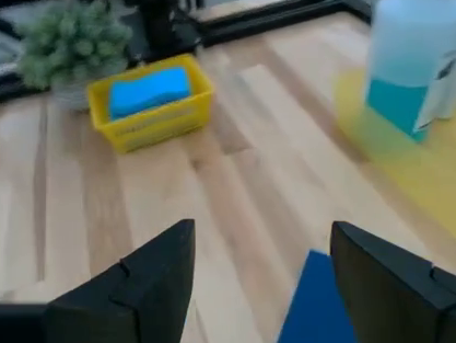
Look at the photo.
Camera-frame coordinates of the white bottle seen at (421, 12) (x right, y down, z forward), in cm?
[17.0, -14.5, 31.8]
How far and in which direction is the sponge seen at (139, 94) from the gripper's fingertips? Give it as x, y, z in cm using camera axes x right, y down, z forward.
[-13.1, -12.2, 35.8]
